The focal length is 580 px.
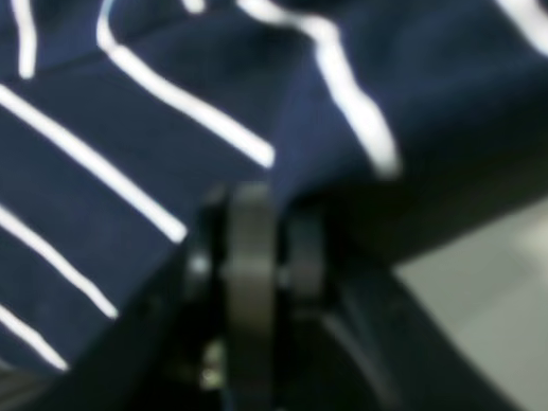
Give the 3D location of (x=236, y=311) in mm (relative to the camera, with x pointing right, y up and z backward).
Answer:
(-6, -17, -93)

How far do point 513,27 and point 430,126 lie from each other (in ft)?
0.07

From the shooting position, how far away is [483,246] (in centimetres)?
11.9

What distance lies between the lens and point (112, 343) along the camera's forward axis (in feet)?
0.24

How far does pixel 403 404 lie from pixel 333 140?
54 millimetres

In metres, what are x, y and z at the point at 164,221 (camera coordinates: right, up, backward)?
(-0.027, -0.004, -0.146)

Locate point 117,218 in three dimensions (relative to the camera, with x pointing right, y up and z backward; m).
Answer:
(-0.041, -0.004, -0.153)

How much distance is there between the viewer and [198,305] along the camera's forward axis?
0.287 ft

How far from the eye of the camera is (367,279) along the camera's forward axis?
0.09 metres

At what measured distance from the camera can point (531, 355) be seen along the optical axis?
12.3 centimetres

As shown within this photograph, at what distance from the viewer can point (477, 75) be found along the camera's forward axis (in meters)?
0.10

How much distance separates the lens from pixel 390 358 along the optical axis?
0.231 feet

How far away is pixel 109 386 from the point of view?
0.07m

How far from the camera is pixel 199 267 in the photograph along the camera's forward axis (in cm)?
9.2
